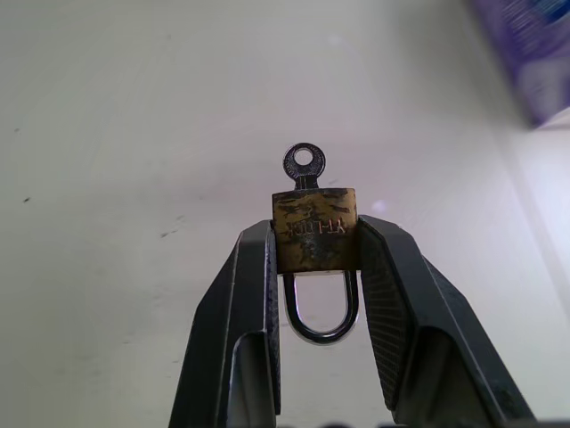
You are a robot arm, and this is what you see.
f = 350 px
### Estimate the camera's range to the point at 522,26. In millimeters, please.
162

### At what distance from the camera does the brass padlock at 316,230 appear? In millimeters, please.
95

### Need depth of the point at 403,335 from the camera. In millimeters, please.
63

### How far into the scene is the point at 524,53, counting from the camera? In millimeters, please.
166

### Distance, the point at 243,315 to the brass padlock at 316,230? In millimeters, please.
37

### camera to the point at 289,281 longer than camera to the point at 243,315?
Yes.

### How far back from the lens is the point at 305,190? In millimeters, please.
97

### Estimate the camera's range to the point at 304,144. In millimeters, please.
110

